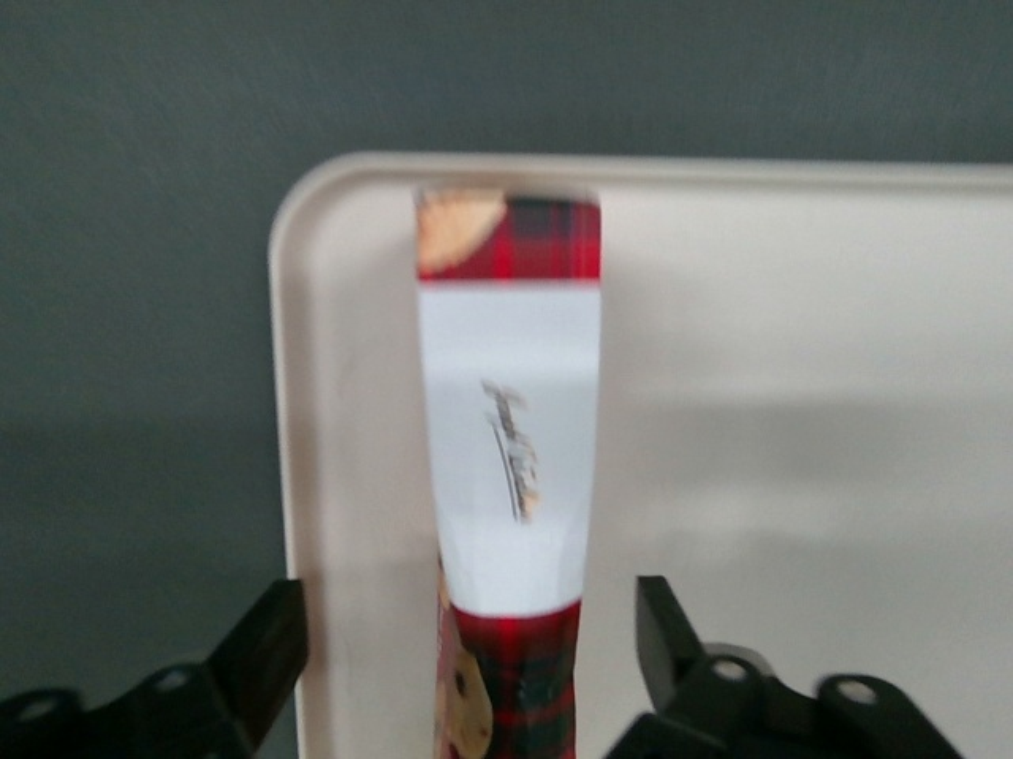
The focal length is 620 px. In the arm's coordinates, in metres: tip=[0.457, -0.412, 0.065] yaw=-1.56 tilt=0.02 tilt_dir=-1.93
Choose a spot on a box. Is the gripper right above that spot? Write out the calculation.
Box: pixel (510, 411)
Where the gripper would land: (465, 584)
Gap right in the image ≈ 0.013 m
Gap up in the image ≈ 0.054 m
Image right, in the arm's axes = (cos(yaw), sin(yaw)) = (cos(-1.56), sin(-1.56)) = (0.011, -1.000)
Image up, in the arm's axes = (-sin(yaw), cos(yaw)) = (1.000, 0.011)
Move = gap right × image right + gap up × image up = 0.013 × (0.011, -1.000) + 0.054 × (1.000, 0.011) = (0.054, -0.012) m
Goal = tip + move = (0.457, -0.412) + (0.054, -0.012) = (0.511, -0.424) m
Distance to move = √(0.054² + (-0.012)²) = 0.055 m
Lined up (within 0.02 m)? 0.055 ≥ 0.02, so no
